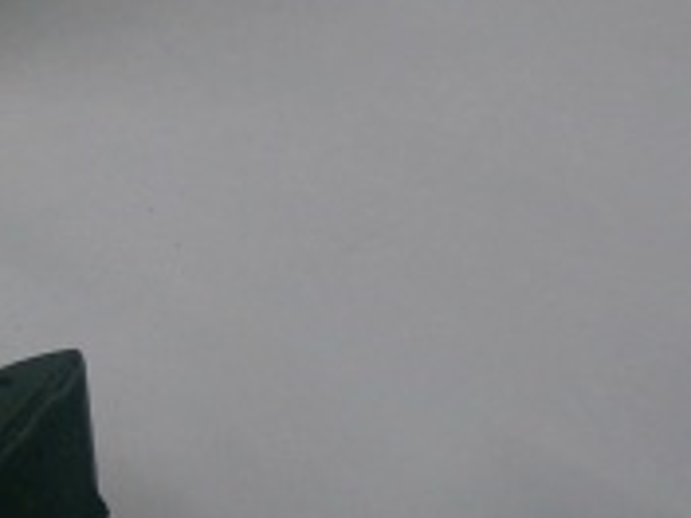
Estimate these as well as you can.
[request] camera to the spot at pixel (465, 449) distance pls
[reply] 6.0in from the camera.
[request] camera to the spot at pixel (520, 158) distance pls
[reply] 8.8in from the camera.
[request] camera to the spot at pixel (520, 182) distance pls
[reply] 8.5in from the camera.
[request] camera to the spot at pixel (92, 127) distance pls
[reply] 7.9in from the camera.
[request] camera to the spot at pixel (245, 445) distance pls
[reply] 5.7in from the camera.
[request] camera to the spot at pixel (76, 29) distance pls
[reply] 9.1in from the camera.
